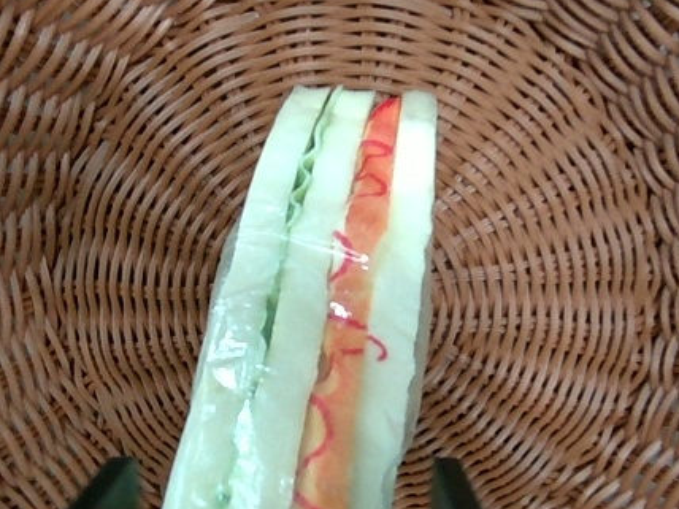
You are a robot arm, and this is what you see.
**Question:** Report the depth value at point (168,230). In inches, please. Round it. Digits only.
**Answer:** 9

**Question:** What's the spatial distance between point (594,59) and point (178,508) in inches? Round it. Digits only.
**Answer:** 7

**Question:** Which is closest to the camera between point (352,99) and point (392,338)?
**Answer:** point (392,338)

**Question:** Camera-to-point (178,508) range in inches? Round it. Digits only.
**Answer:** 5

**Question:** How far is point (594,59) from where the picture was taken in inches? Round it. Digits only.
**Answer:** 8

